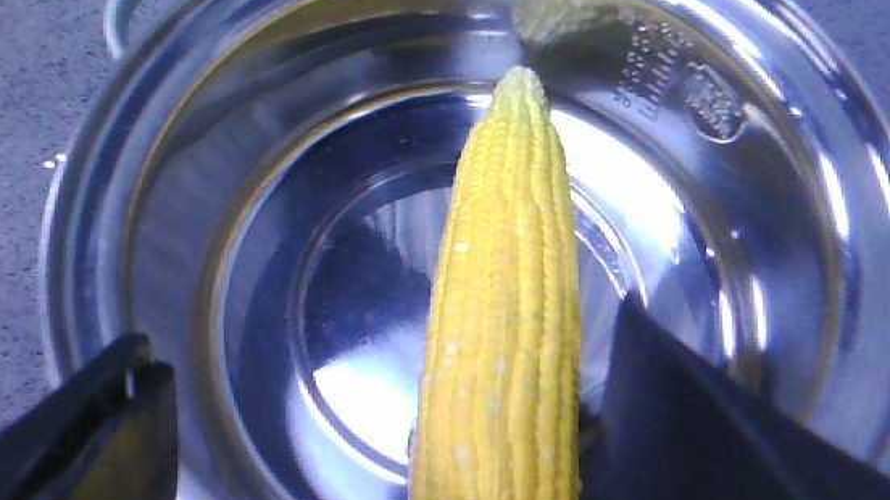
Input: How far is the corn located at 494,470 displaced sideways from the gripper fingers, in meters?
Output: right: 0.026 m
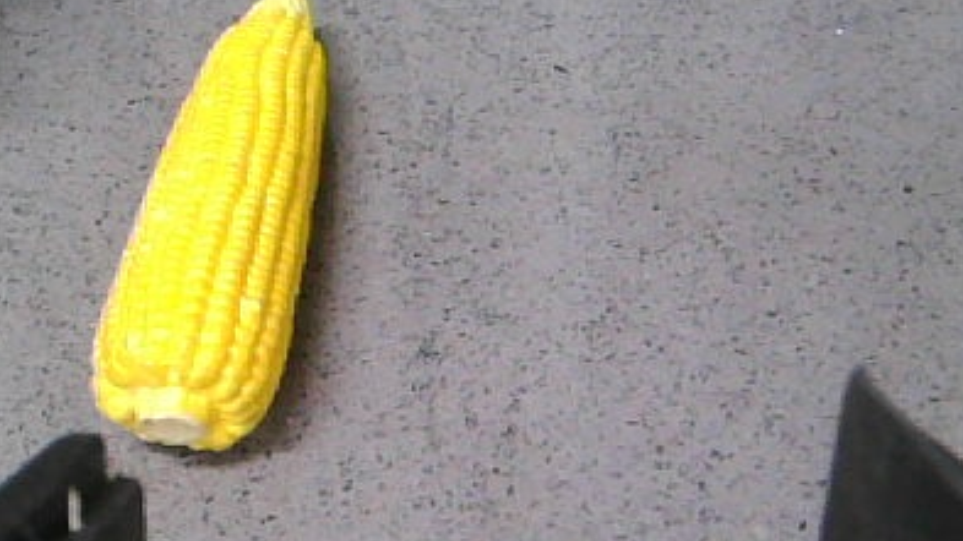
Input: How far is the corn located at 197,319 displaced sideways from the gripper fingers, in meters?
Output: left: 0.071 m
